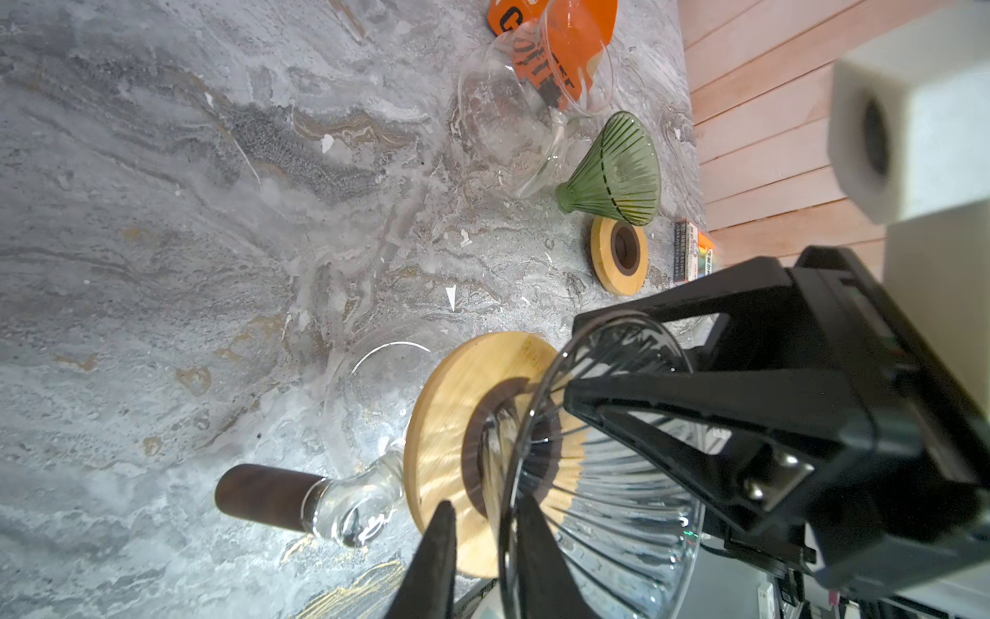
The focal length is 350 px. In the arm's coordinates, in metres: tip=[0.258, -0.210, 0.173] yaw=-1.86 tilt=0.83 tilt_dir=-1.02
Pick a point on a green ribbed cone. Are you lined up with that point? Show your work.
Green ribbed cone: at (624, 151)
Going straight down, the gripper lands at: (412, 477)
Error right in the picture ≈ 0.239 m
Error up in the picture ≈ 0.230 m
Picture right, in the arm's axes = (cos(yaw), sin(yaw)) = (cos(-1.86), sin(-1.86)) = (-0.285, -0.958)
Picture up, in the arm's axes = (-sin(yaw), cos(yaw)) = (0.958, -0.285)
Move = error right · picture right + error up · picture up = 0.239 · (-0.285, -0.958) + 0.230 · (0.958, -0.285) = (0.152, -0.295) m
New position = tip + move = (0.258, -0.210) + (0.152, -0.295) = (0.410, -0.505) m
Length of the move = √(0.152² + (-0.295)²) = 0.332 m
Lined up (within 0.02 m)? 0.332 ≥ 0.02, so no
